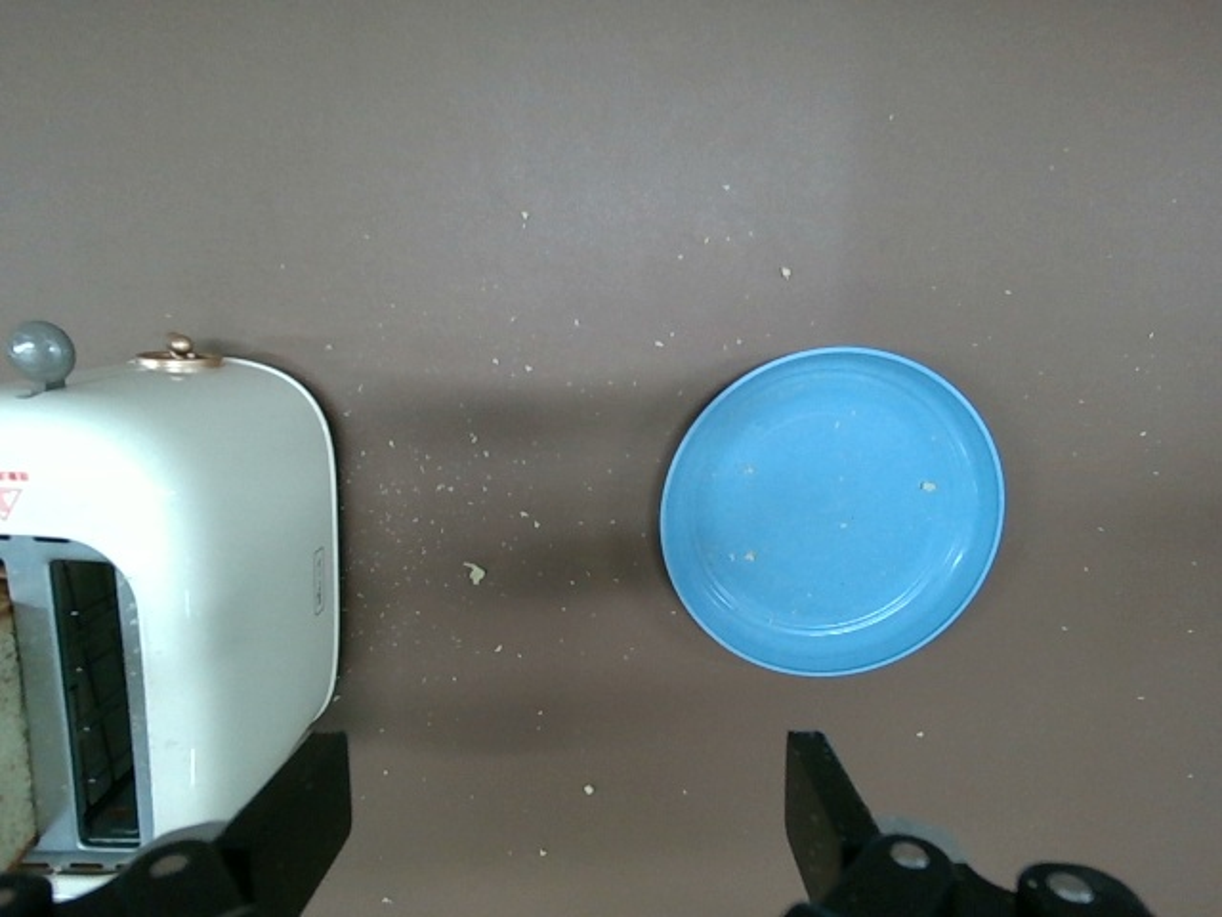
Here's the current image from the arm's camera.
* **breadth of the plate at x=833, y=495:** 20 centimetres
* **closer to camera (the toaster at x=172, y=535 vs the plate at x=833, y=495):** the toaster
